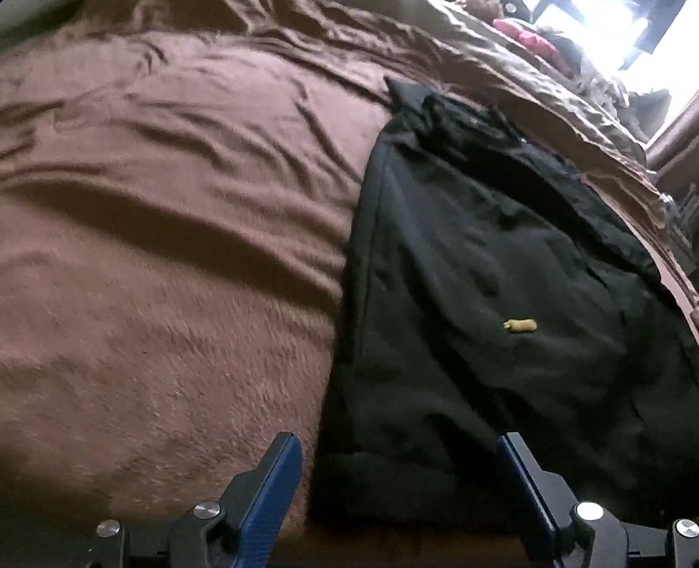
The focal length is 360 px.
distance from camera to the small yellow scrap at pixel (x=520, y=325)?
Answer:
Roughly 0.207 m from the viewpoint.
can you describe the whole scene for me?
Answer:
a black piece of clothing is spread out on a rumpled brown blanket, with a small yellowish object lying on it. two dark gripper fingers reach in from the bottom edge. some cluttered items and a bright light are visible in the background at the top right.
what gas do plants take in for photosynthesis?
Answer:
carbon dioxide
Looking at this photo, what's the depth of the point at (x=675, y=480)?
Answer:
Roughly 0.159 m.
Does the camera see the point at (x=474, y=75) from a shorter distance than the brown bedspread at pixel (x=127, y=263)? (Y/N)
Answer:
N
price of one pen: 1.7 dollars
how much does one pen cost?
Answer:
1.7 dollars
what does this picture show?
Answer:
a robot gripper's view of a black garment laid on a brown blanket, with a small yellowish object on top of it.
